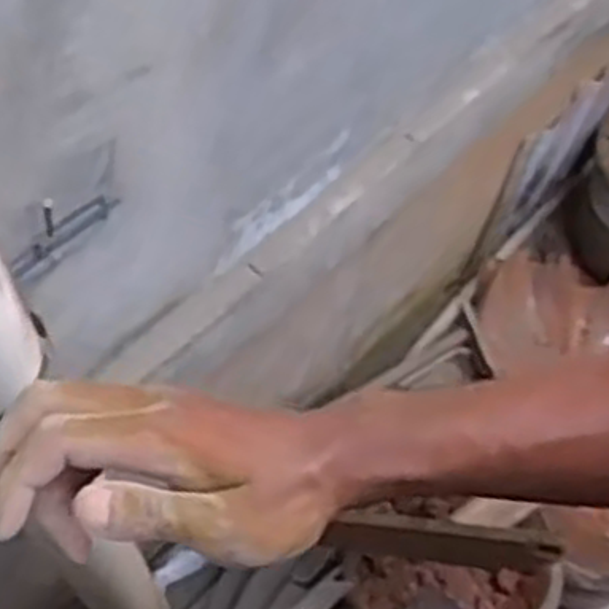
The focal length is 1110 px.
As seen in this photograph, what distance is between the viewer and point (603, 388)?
0.47 m

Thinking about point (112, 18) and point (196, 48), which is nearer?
point (112, 18)

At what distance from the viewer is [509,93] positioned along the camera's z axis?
3.645 ft

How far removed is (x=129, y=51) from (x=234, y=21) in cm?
7.9

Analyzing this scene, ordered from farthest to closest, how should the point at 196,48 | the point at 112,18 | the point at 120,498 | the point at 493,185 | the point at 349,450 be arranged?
the point at 493,185
the point at 196,48
the point at 112,18
the point at 349,450
the point at 120,498

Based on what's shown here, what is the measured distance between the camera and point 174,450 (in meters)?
0.42

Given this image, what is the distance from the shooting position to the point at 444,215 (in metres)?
1.63

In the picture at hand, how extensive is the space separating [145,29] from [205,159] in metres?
0.19

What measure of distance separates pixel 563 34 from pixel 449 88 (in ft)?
0.55

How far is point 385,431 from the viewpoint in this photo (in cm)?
46.4

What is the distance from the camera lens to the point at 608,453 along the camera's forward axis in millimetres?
462

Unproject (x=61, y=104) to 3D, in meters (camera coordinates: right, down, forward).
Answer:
(-0.129, -0.106, 0.577)

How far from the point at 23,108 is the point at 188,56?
0.12 meters

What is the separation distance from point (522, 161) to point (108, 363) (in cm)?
96.5

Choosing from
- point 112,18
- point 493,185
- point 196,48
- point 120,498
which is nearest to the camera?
point 120,498

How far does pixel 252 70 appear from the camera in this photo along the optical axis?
0.70 m

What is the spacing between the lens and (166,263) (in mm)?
823

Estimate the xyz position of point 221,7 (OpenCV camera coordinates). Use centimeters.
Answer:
(-4.7, -16.8, 61.6)

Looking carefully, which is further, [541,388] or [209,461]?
[541,388]

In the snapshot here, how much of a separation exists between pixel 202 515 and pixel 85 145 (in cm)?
28.1

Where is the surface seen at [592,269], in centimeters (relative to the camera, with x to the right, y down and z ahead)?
(46.4, -5.8, 180.1)

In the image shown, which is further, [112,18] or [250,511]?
[112,18]

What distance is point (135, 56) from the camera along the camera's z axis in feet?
1.94
